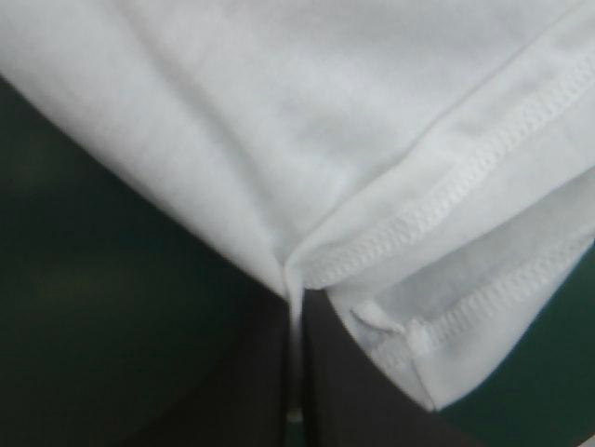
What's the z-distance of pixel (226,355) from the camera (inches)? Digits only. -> 3.3
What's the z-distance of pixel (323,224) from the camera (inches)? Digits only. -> 4.1
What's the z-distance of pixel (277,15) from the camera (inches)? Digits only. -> 3.8
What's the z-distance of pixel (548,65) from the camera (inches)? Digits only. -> 4.0
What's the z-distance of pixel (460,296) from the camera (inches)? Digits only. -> 4.6
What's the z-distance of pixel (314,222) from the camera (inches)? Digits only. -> 4.1
